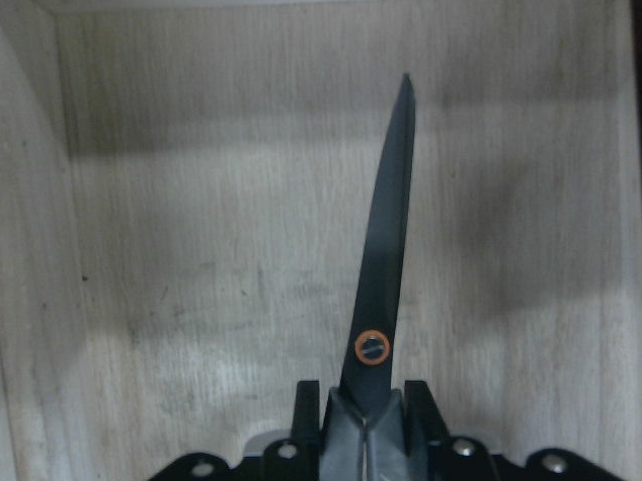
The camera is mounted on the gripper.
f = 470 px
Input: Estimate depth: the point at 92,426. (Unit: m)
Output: 0.173m
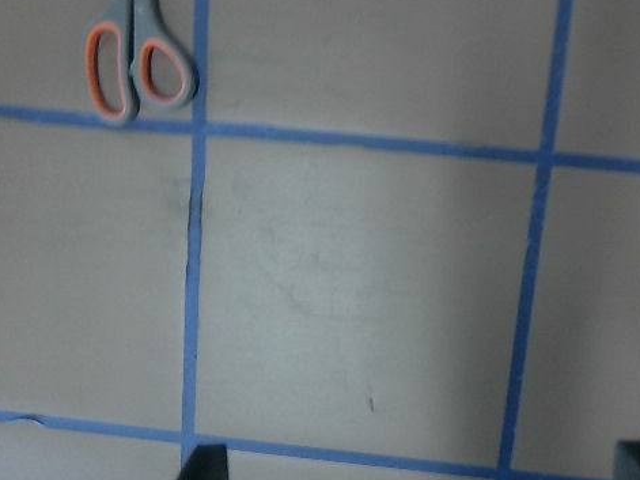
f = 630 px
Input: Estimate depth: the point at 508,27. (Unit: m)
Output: 0.407m
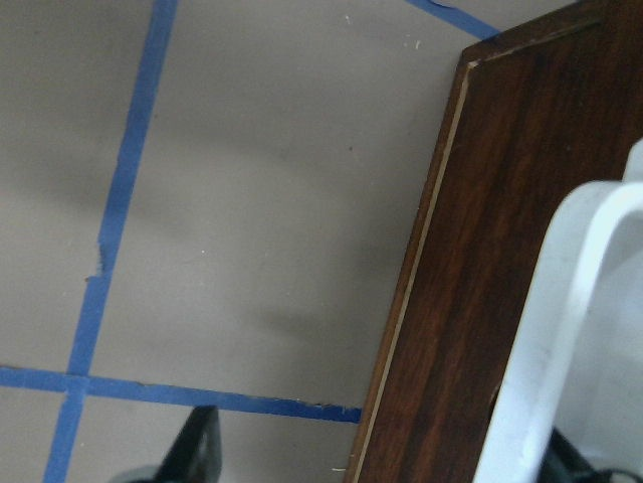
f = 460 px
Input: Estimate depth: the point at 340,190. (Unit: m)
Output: 0.261m
